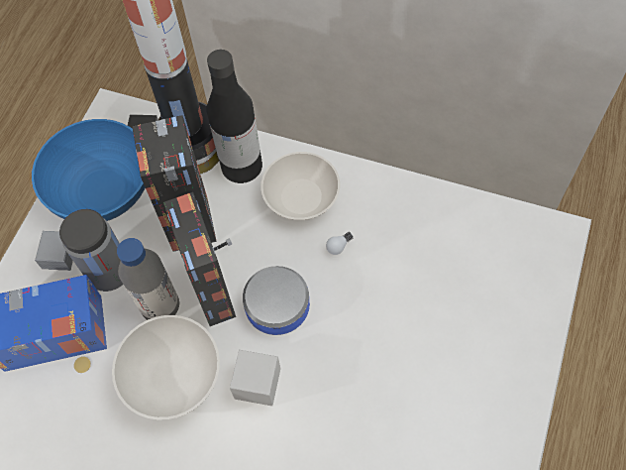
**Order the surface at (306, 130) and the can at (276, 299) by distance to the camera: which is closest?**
The can at (276, 299) is closest.

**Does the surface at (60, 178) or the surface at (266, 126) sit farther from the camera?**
The surface at (266, 126) sits farther back.

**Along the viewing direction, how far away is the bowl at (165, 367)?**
Close to 0.971 m.

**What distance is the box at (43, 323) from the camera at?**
Somewhere near 0.932 m.

